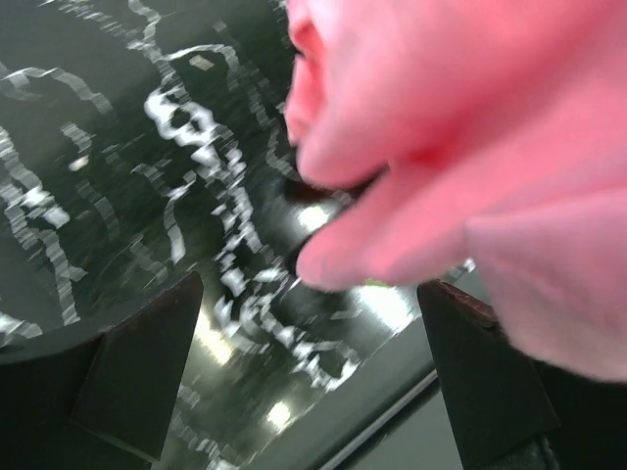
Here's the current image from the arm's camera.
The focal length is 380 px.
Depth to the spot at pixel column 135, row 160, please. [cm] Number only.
21.9
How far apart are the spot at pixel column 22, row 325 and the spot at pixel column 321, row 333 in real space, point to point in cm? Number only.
17.0
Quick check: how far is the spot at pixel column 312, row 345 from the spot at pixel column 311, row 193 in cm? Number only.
9.0
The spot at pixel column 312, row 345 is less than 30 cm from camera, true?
yes
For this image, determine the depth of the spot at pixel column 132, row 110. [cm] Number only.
22.0
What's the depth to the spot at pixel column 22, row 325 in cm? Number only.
21.2
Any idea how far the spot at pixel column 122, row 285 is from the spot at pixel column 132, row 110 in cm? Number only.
10.1
